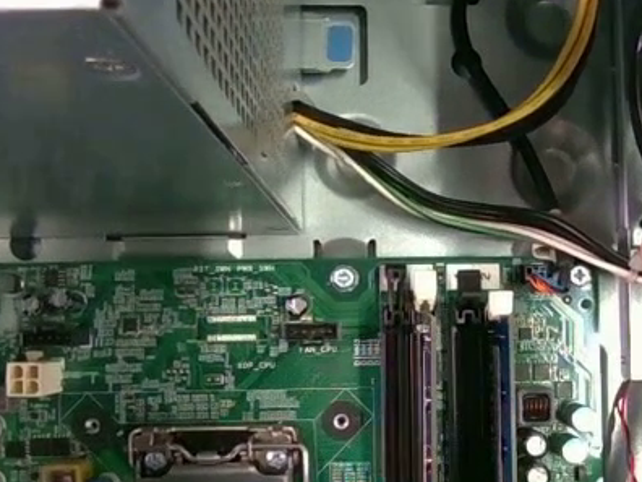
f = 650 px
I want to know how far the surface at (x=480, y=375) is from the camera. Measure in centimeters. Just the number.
18.0
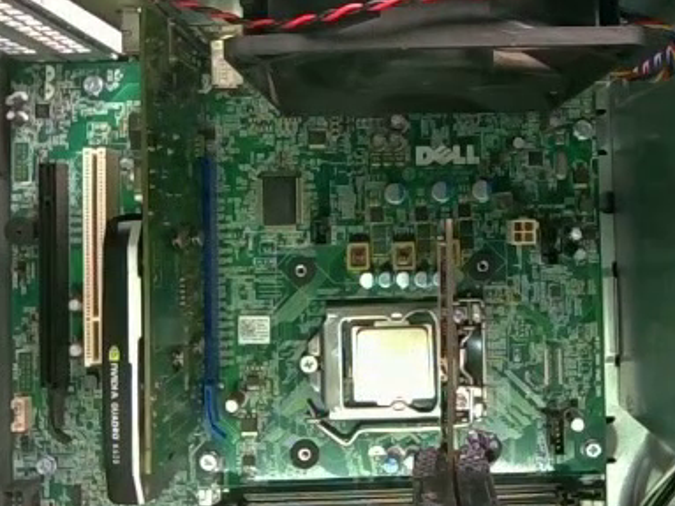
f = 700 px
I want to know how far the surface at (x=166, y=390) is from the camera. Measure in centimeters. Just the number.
24.0
